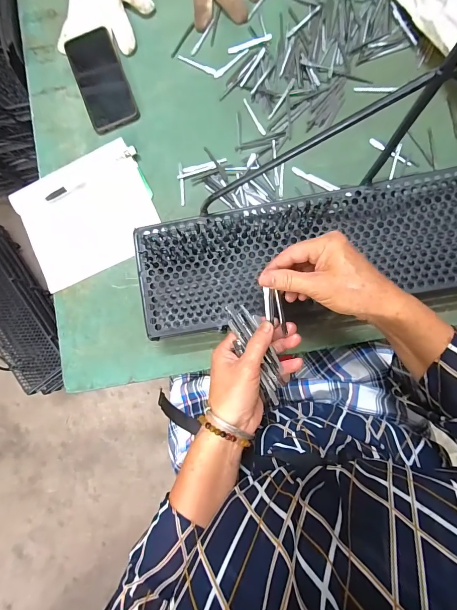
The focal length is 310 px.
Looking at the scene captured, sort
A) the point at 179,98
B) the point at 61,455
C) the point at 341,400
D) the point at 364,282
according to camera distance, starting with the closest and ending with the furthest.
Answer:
the point at 364,282, the point at 341,400, the point at 179,98, the point at 61,455

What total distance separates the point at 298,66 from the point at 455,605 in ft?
2.00

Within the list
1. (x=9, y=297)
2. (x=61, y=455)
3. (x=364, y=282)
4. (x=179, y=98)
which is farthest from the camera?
(x=61, y=455)

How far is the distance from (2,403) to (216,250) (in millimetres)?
1143

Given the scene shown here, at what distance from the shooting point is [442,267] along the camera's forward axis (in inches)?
14.07

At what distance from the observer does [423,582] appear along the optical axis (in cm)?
18.2

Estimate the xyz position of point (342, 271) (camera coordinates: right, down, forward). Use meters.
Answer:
(0.103, -0.031, 0.277)

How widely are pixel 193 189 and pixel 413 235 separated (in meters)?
0.31

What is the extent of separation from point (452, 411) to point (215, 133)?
0.47 meters

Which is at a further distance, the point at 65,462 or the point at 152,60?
the point at 65,462

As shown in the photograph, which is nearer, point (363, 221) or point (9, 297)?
point (363, 221)

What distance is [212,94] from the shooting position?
18.87 inches

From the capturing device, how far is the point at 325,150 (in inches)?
17.43

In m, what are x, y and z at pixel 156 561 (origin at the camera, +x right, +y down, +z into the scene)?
(-0.066, 0.236, 0.282)

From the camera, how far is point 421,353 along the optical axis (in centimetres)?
28.3

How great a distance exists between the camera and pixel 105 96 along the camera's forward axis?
0.48 meters

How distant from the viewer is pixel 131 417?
1.06 meters

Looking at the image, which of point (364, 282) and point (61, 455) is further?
point (61, 455)

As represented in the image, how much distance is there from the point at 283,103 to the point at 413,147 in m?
0.20

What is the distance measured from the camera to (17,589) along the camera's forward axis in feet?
3.50

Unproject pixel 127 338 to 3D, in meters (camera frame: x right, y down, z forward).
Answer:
(-0.149, 0.050, 0.451)

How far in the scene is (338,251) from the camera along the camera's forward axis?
27.8 cm

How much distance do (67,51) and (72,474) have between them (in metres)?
1.18
